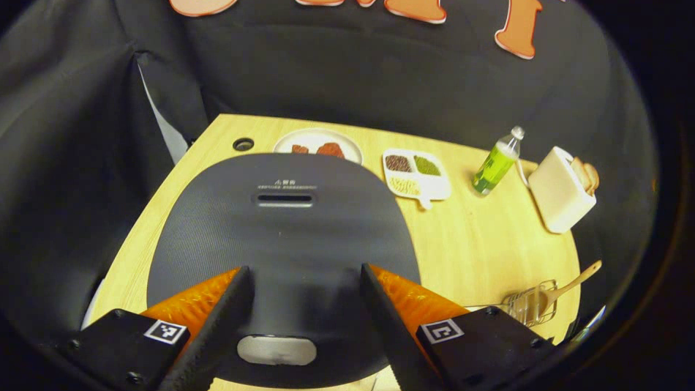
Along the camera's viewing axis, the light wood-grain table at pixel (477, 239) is 0.431 m out.
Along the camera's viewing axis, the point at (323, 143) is 0.560 m out.
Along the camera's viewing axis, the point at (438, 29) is 0.387 m out.
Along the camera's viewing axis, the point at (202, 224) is 0.167 m out.
